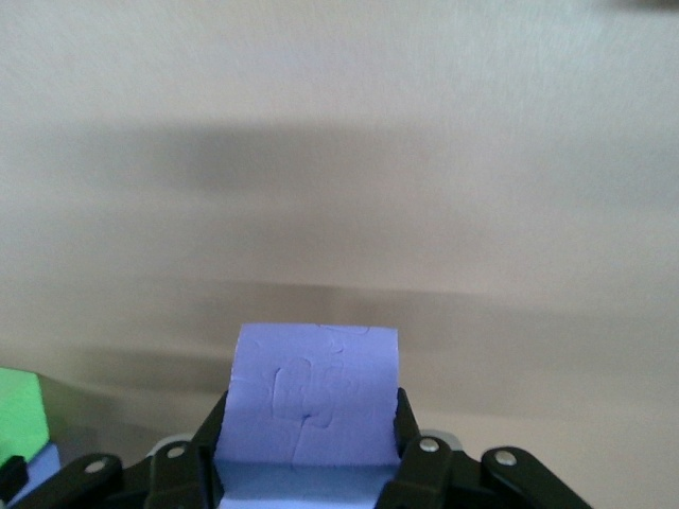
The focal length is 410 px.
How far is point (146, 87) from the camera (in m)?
0.200
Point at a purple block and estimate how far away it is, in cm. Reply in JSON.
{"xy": [312, 397], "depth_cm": 13.3}
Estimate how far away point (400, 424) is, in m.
0.129
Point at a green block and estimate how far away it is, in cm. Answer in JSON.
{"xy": [24, 434], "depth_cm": 27.3}
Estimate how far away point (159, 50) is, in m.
0.193
